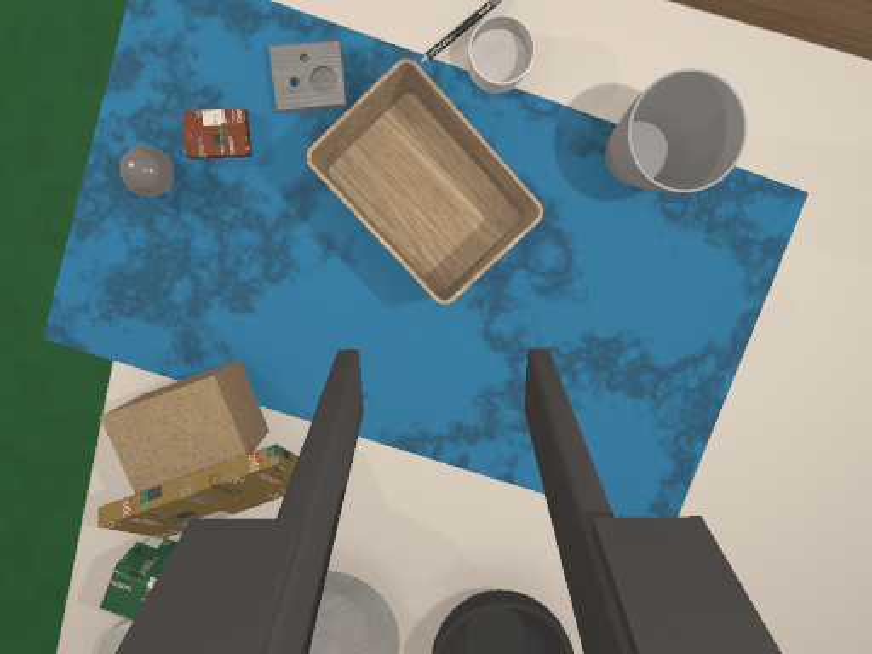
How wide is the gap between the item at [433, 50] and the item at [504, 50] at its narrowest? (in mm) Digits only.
10
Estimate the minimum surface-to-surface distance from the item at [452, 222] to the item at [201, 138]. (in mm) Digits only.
67
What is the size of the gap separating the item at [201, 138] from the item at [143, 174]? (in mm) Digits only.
13
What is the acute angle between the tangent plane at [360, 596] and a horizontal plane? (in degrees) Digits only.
27
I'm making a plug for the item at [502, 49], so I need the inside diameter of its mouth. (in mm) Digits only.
52
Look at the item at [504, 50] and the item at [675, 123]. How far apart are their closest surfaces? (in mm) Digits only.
87
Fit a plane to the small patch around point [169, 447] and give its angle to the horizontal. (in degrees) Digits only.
0
